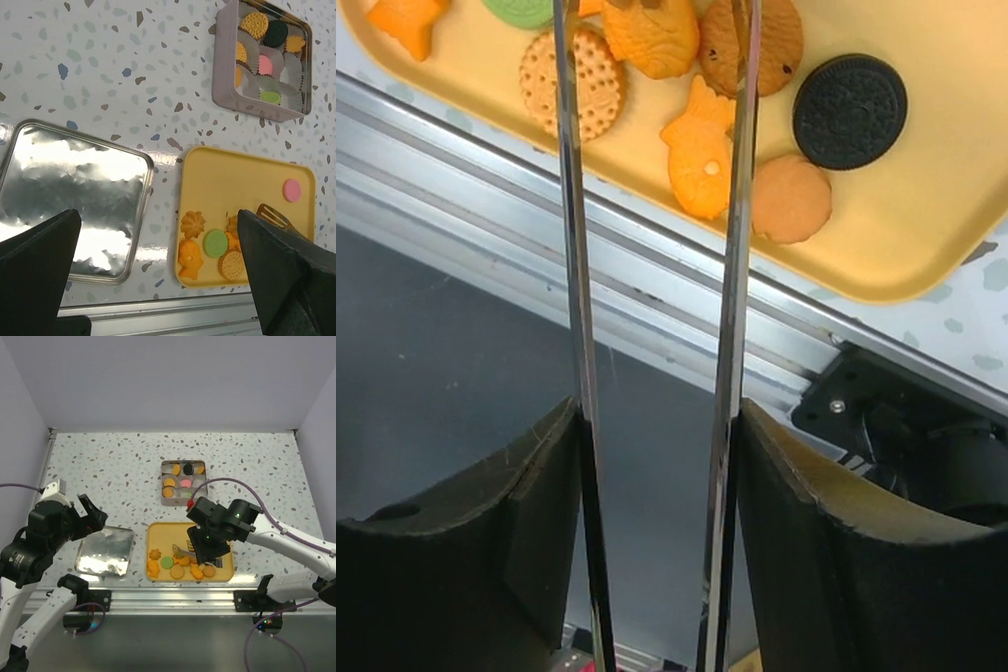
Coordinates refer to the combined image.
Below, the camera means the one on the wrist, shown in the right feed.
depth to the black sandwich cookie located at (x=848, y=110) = 22.4 centimeters
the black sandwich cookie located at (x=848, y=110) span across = 4.5 centimeters
